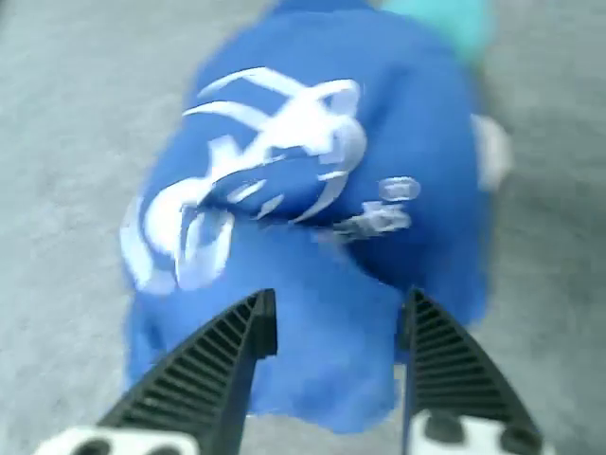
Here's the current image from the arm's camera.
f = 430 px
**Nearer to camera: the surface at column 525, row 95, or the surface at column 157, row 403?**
The surface at column 157, row 403.

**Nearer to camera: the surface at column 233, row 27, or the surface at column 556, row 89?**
The surface at column 556, row 89.

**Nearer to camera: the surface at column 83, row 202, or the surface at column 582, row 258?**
The surface at column 582, row 258.

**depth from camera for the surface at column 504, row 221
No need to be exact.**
25 centimetres.

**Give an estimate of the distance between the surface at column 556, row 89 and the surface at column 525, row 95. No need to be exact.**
2 centimetres.

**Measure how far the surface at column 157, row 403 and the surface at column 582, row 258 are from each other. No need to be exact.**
25 centimetres.

